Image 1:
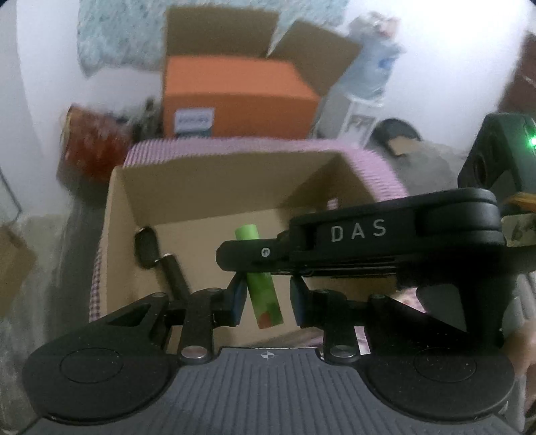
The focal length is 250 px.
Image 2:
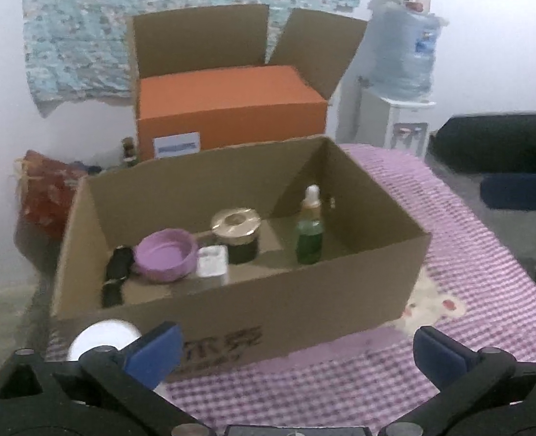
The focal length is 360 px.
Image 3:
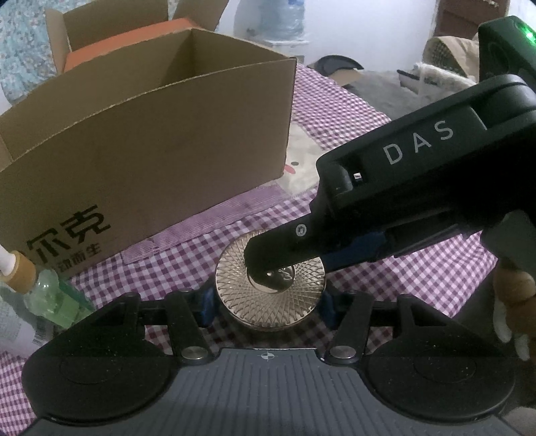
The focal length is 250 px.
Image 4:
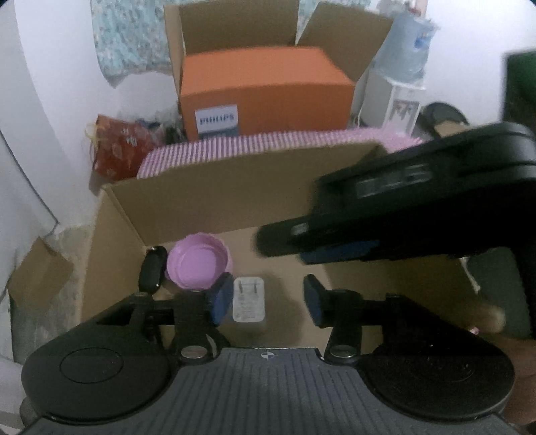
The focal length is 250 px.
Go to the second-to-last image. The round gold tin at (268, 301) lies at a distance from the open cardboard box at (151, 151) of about 10 cm.
